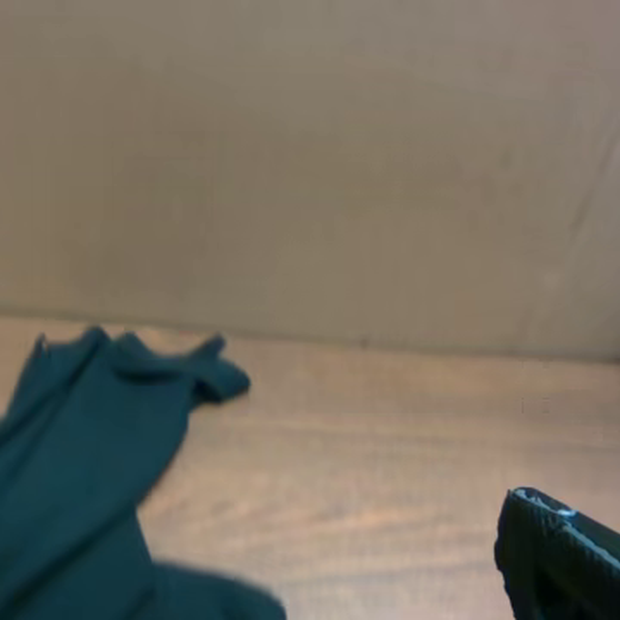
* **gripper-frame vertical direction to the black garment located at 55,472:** down
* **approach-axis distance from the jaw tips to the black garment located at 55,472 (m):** 0.24
